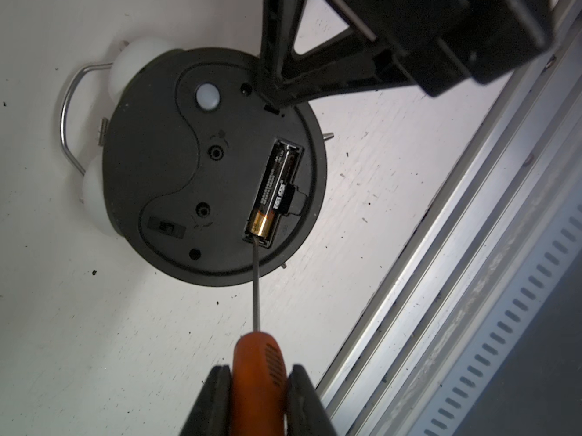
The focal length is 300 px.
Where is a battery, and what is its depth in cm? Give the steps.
Location: (276, 186)
Edge pixels: (260, 238), (291, 144)
Span in the image = √((291 − 260)² + (238 − 144)²) = 99 px
Physical span ≈ 5.1 cm
Depth = focal length × physical span ÷ span in the image = 300 × 5.1 ÷ 99 = 15.5 cm
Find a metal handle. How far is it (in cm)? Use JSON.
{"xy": [91, 67], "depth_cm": 18.9}
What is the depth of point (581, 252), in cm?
25.1
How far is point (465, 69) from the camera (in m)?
0.072
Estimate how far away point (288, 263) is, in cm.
22.6
